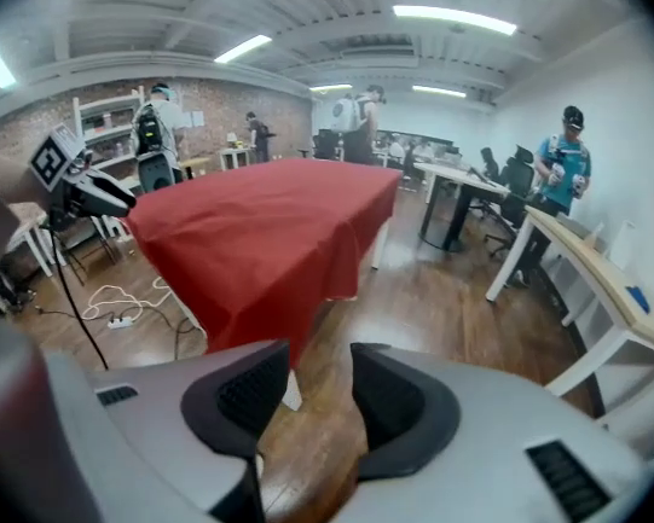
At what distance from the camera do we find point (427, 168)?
1.387 meters

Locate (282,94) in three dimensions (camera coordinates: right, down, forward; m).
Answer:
(-1.274, -4.854, 4.025)

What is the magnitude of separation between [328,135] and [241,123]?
227.7cm

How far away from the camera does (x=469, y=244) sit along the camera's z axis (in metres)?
1.839

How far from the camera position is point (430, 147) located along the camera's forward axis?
431.7 cm

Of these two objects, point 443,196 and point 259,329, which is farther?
point 443,196

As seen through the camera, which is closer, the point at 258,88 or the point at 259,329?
the point at 259,329

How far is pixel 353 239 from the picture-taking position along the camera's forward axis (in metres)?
0.347

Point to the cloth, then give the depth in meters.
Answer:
(272, 236), 0.277 meters

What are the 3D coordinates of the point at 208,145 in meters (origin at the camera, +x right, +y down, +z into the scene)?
(-2.494, -2.430, 2.984)

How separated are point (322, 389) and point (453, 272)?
140.2 cm

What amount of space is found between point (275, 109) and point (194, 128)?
2.552 metres

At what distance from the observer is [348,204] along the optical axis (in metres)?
0.410

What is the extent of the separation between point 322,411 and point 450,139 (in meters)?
6.341

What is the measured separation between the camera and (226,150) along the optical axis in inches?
126.53

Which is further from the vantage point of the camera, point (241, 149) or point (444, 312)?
point (241, 149)

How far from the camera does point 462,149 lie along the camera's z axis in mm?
3976

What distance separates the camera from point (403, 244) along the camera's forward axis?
1773mm
